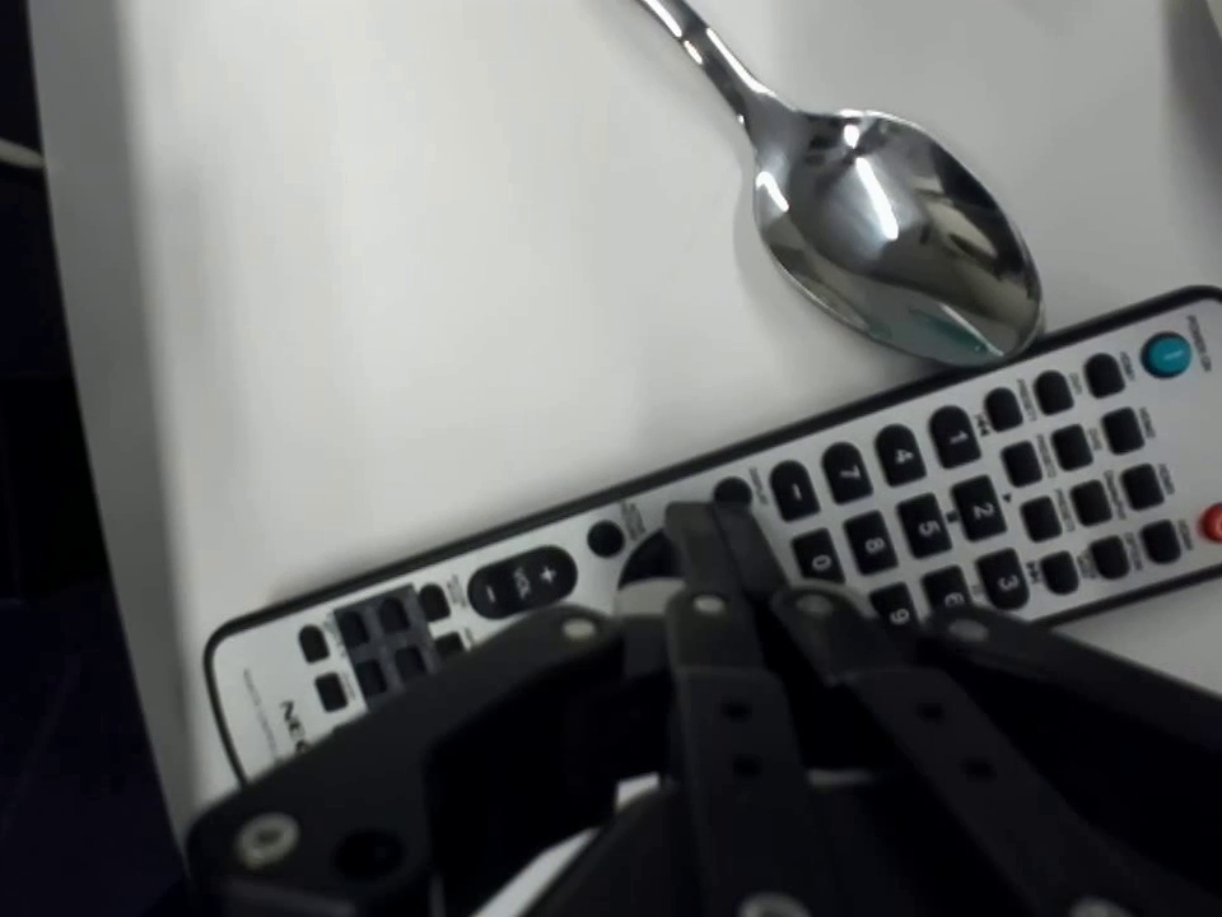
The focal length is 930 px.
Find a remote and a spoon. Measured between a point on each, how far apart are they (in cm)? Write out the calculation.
Remote: at (858, 489), depth ≈ 17.3 cm
Spoon: at (896, 236), depth ≈ 16.3 cm
Gap across the image ≈ 4.5 cm
Depth gap = 17.3 − 16.3 = 1.0 cm
Straight-line distance = √(gap across the image² + depth gap²) = √(4.5² + 1.0²) = 4.6 cm
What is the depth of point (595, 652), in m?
0.116
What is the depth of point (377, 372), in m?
0.205
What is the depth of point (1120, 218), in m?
0.181
